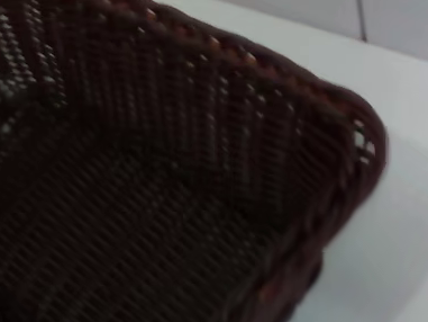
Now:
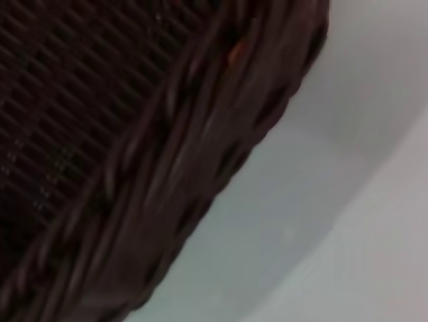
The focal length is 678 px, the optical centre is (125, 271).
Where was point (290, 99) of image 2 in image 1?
[297, 307]
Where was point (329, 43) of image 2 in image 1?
[326, 269]
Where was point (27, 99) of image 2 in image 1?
[106, 295]
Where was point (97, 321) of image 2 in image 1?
out of view
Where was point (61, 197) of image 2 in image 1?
out of view
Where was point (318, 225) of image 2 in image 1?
out of view
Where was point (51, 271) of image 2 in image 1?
out of view
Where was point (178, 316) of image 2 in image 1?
out of view
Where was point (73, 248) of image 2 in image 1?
out of view
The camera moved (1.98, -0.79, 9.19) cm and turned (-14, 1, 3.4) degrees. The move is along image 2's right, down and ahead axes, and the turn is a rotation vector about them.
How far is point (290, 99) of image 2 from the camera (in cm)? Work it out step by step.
Same point in image 1: (297, 307)
Lens distortion: small
Without the rotation = (297, 307) rotated by (14, -1, -3.4) degrees = (284, 130)
Parallax in y = 130 - 99 = 31 px
Pixels from centre = 130 - 271 = -141 px
Depth = (focal length * move down - pixels from centre * move ahead) / parallax = (678 * (-0.79) - (-141) * 9.19) / 31 = (-535.62 - (-1295.79)) / 31 = 760.17 / 31 = 24.5 cm
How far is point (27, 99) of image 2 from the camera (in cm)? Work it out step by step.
Same point in image 1: (106, 295)
Lens distortion: small
Without the rotation = (106, 295) rotated by (14, -1, -3.4) degrees = (90, 129)
Parallax in x = 90 - 27 = 63 px
Pixels from centre = 90 - 125 = -35 px
Depth = (focal length * move right - pixels from centre * move ahead) / parallax = (678 * 1.98 - (-35) * 9.19) / 63 = (1342.44 - (-321.65)) / 63 = 1664.09 / 63 = 26.4 cm
